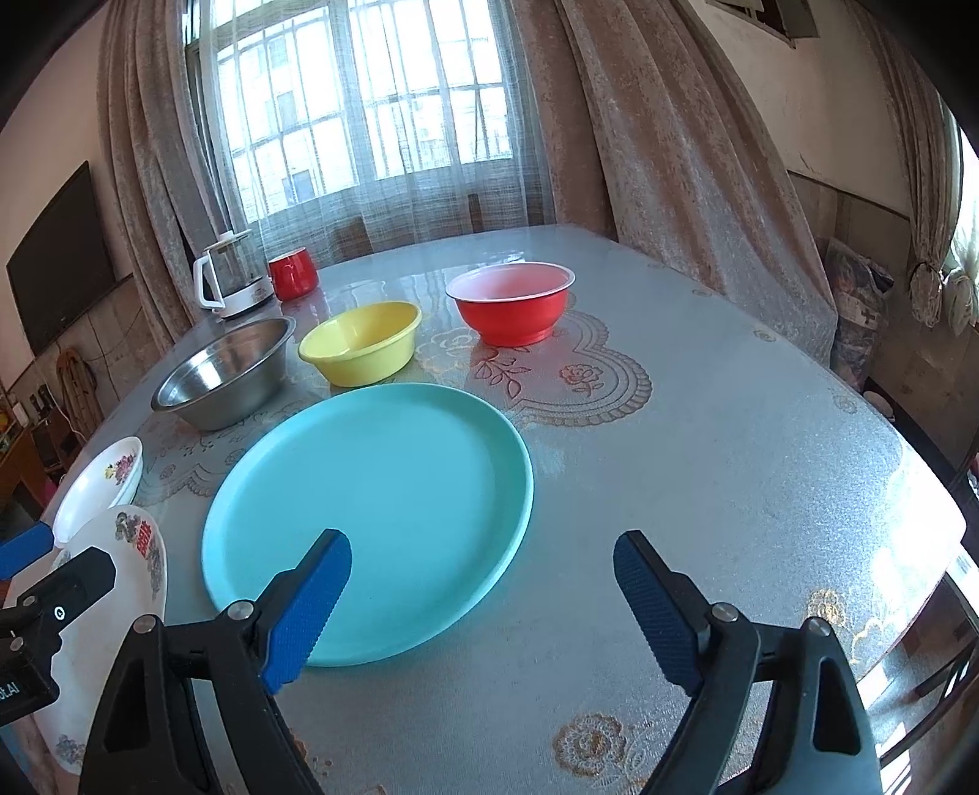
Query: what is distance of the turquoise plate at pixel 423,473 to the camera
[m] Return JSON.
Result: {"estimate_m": 0.219}
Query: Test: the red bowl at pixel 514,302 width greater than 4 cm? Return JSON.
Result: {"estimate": true}
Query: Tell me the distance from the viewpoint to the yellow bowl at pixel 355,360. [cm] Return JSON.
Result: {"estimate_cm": 28.0}
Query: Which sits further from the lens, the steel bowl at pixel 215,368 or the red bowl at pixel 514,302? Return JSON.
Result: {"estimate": "steel bowl"}
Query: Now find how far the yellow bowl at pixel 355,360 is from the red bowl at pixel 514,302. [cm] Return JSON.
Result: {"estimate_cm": 13.2}
